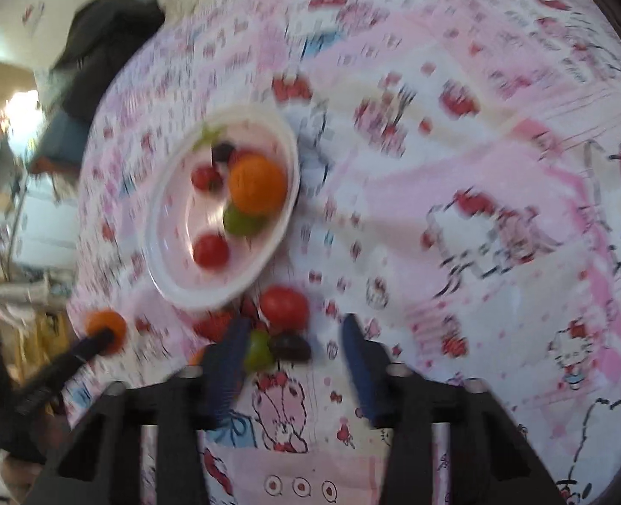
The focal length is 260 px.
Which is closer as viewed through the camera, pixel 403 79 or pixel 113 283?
pixel 403 79

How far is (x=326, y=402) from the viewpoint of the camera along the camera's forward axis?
5.84 inches

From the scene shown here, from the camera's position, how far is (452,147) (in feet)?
0.466

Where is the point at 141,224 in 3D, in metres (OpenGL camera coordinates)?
(-0.221, 0.038, -0.294)

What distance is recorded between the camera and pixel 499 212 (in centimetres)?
11.6

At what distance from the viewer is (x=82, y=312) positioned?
1.039 feet

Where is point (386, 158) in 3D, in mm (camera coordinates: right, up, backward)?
(52, 64, -166)

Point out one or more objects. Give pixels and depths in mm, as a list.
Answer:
- dark grape (290, 348): 157 mm
- plate (164, 278): 234 mm
- bedspread (455, 150): 141 mm
- green grape (258, 349): 168 mm

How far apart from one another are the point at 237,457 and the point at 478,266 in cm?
21.5

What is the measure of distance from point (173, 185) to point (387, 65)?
25.4 cm

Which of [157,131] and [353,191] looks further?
[157,131]

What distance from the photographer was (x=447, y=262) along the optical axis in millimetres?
128

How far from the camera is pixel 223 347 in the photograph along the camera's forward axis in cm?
9.6

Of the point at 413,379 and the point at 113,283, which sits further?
the point at 113,283

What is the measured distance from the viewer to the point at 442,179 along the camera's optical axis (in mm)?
142

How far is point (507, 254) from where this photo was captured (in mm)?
110

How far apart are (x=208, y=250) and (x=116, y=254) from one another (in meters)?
0.210

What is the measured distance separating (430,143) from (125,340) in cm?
28.0
